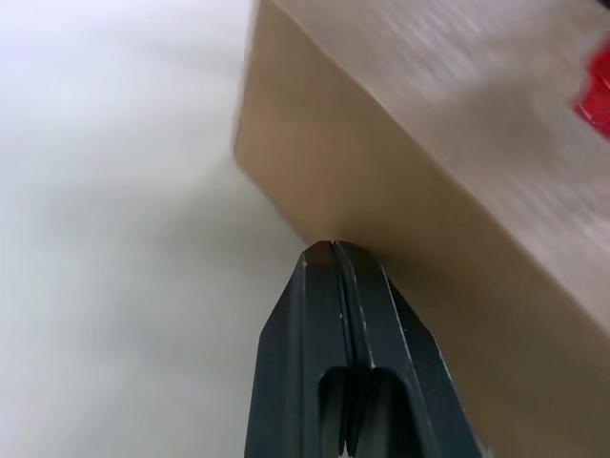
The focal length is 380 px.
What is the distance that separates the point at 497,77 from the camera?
0.255 ft

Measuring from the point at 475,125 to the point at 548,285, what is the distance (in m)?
0.031

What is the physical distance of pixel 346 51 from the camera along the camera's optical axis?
6.9 cm

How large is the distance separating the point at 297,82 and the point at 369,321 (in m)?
0.049

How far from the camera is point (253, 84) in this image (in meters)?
0.088

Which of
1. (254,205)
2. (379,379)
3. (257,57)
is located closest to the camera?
(379,379)

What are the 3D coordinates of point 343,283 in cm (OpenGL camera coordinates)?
(0.7, -1.0, -6.9)

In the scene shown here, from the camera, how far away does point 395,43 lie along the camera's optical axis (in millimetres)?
73

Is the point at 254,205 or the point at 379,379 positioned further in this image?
the point at 254,205

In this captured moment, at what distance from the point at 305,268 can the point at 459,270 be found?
1.14 inches

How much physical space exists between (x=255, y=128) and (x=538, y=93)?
6.6 cm

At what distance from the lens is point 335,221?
3.60 inches

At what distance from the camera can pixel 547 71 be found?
0.084m

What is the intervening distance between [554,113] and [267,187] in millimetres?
72

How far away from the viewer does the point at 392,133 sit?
0.218 ft

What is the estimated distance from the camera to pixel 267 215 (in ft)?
0.368

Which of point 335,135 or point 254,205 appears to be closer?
point 335,135

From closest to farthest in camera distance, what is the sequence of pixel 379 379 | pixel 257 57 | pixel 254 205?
pixel 379 379
pixel 257 57
pixel 254 205

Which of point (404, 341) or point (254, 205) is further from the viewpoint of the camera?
point (254, 205)

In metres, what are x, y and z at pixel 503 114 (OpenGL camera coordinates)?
(0.039, 0.023, -0.073)

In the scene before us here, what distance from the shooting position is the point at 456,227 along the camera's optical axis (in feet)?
0.218

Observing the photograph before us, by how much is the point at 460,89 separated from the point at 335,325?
5.1 cm

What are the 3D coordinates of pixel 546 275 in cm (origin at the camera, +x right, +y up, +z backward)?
(3.9, -0.7, -6.0)
